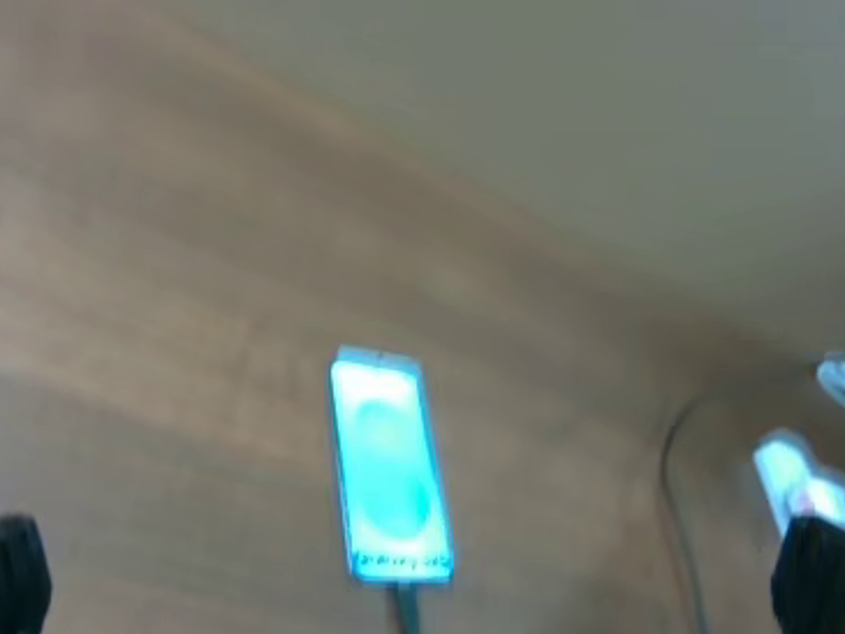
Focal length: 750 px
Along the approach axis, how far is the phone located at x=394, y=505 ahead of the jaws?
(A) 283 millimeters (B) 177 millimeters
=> (A)
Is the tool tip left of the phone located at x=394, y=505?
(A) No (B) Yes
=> (A)
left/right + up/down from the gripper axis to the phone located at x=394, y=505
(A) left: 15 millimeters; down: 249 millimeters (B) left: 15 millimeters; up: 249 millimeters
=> (A)
